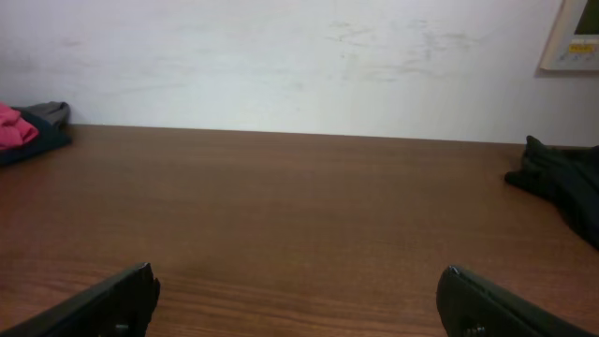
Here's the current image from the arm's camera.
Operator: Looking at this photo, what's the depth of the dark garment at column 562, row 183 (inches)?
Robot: Approximately 16.1 inches.
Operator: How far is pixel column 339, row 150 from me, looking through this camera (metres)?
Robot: Approximately 0.562 metres.
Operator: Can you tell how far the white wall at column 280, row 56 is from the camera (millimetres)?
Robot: Approximately 559 millimetres.
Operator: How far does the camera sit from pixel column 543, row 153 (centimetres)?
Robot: Approximately 46.1 centimetres.
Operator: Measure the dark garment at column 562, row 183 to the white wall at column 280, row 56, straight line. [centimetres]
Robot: Approximately 47.6 centimetres.
